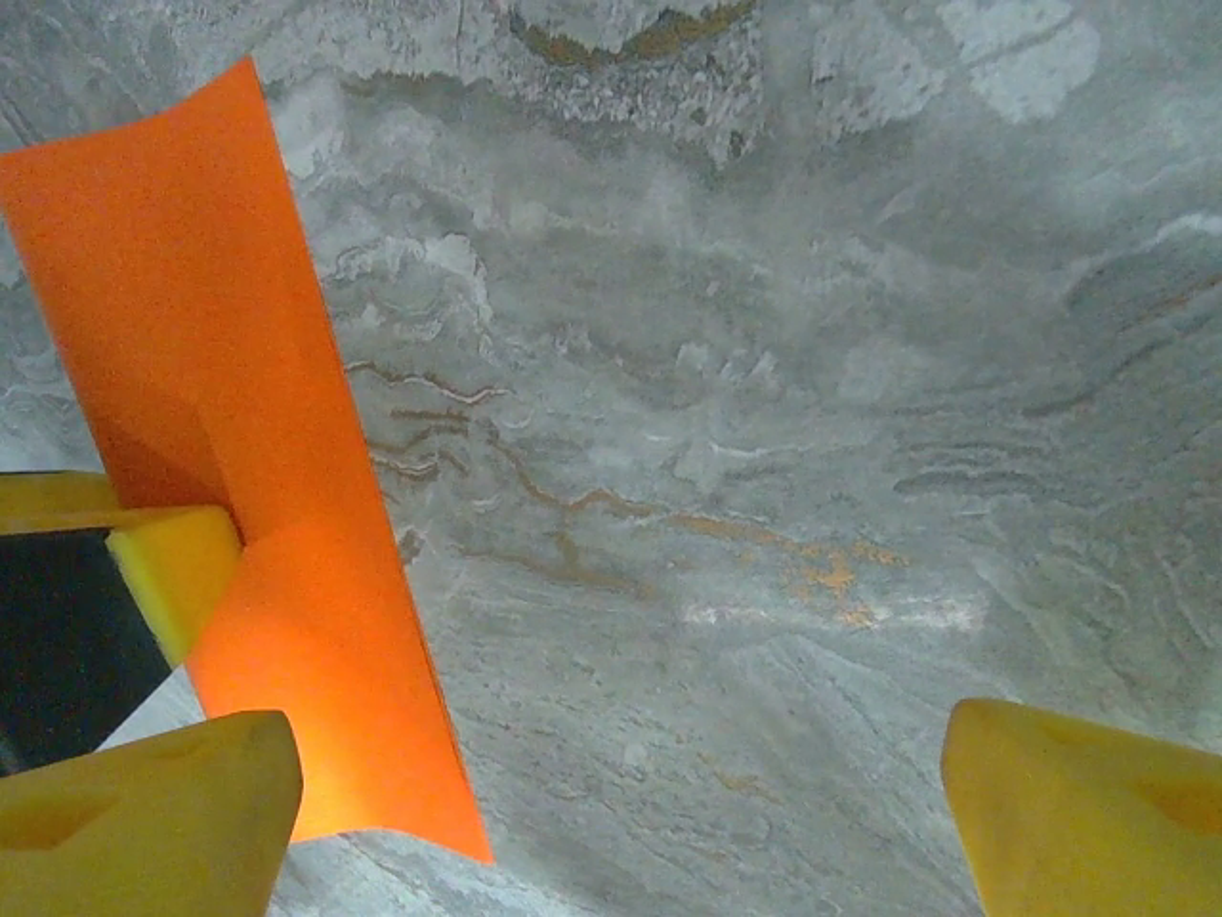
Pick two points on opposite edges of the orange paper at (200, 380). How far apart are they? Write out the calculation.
Physical size ~ 21.1 cm
Edges: (124, 126), (336, 831)
Size in the image = sqrt((336 - 124)**2 + (831 - 126)**2) = 736 px
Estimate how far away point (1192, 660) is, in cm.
9.0
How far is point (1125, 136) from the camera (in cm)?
7.8
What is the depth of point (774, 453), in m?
0.112
